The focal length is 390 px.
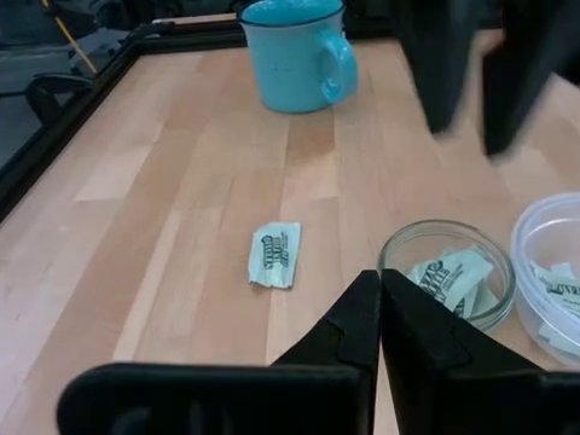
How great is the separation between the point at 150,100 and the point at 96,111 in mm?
63

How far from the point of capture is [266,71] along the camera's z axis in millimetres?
405

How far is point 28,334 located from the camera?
26.4 centimetres

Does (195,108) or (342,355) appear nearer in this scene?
(342,355)

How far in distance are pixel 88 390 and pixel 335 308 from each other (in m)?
0.05

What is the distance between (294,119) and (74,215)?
22.7 cm

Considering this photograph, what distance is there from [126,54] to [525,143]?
53.0 centimetres

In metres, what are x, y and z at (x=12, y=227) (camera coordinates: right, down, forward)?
(-0.229, 0.009, 0.347)

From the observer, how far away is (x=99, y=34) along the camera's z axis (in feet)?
8.61

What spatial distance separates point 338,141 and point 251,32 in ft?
0.44

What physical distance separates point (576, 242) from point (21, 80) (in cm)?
311.7

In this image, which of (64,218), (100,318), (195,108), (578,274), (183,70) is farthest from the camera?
(183,70)

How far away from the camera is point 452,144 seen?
0.36m

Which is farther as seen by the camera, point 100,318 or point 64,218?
point 64,218

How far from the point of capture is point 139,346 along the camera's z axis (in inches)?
9.70

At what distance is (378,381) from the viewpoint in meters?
0.21

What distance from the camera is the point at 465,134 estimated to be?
36.7cm

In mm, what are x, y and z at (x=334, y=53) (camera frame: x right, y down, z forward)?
(42, -155, 369)

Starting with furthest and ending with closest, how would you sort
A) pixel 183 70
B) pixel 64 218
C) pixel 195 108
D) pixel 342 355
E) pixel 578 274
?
pixel 183 70 → pixel 195 108 → pixel 64 218 → pixel 578 274 → pixel 342 355

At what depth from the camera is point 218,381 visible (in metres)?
0.04

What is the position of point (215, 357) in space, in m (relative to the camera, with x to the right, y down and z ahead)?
(-0.043, 0.082, 0.234)

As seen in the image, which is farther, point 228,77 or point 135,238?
point 228,77

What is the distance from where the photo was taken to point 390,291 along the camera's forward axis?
87 millimetres
